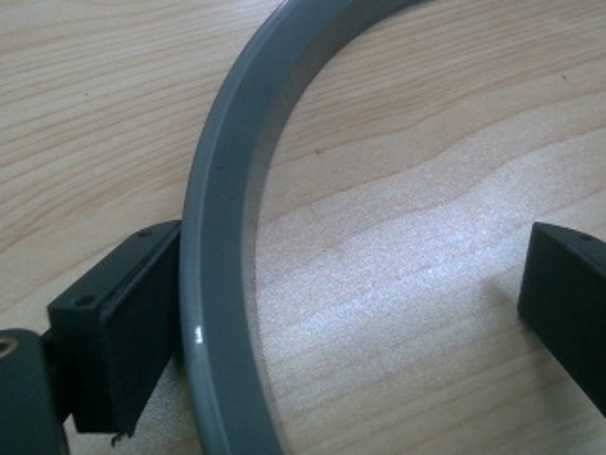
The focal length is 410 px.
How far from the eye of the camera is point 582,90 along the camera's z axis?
0.13 m

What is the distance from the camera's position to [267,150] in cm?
11.4

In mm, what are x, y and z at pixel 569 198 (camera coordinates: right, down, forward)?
(76, -8, 114)

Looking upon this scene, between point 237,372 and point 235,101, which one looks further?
point 235,101

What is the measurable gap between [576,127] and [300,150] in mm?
87

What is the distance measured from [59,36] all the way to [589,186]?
0.600ft

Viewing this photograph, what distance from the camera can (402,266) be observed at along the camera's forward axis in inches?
4.21

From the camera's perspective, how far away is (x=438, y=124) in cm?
12.7

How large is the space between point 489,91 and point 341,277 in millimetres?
82

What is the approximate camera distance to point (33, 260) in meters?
0.11

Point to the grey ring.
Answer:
[211,236]

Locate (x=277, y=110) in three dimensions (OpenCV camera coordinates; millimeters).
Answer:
(-7, -30, 107)

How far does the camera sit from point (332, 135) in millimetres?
126

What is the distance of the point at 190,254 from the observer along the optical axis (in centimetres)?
8.2

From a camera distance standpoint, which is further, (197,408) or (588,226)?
(588,226)

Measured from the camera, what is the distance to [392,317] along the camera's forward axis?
10.1 centimetres

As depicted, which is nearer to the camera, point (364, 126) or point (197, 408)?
point (197, 408)
